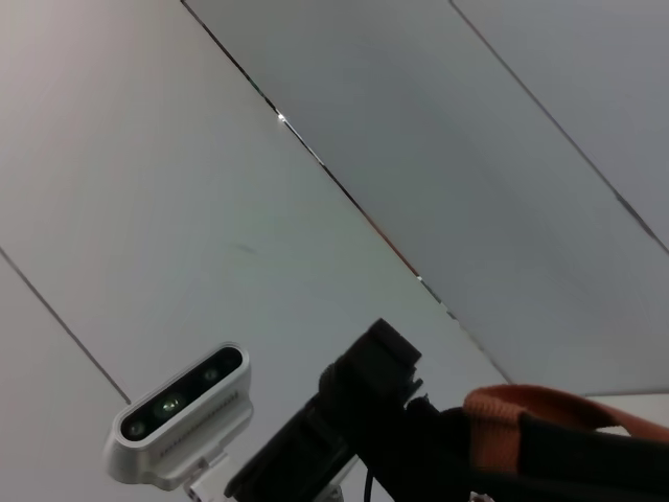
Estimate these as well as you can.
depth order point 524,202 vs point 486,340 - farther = point 486,340
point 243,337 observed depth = 34.0 inches
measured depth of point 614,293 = 28.7 inches
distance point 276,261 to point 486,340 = 13.0 inches
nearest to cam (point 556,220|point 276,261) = point 556,220
